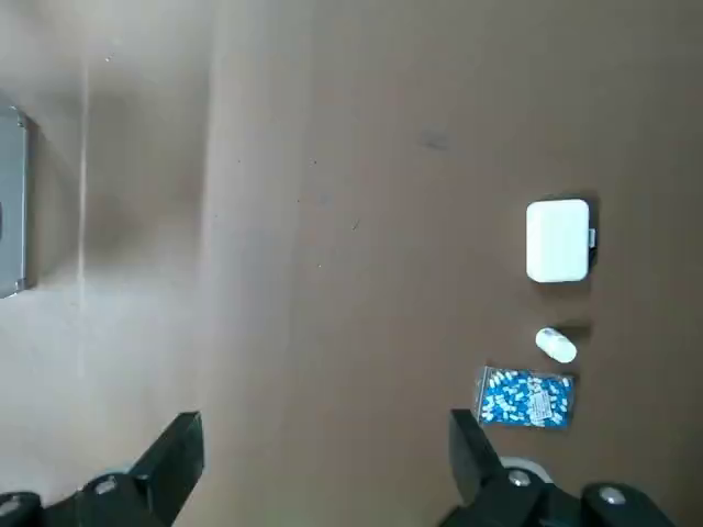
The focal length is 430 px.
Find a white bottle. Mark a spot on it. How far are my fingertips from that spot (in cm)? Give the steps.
Where the fingertips would meet: pixel (329, 414), depth ≈ 15.6 cm
White bottle: pixel (550, 340), depth ≈ 57.9 cm
Ahead = object depth − fingertip depth = 57.9 − 15.6 = 42.3 cm
Right of the fingertips ≈ 27.9 cm
Down from the fingertips ≈ 4.9 cm
Straight-line distance = √(ahead² + right² + down²) = √(42.3² + 27.9² + 4.9²) = 50.9 cm
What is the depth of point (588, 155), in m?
0.57
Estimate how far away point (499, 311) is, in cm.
60.2
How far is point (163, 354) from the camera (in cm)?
61.0
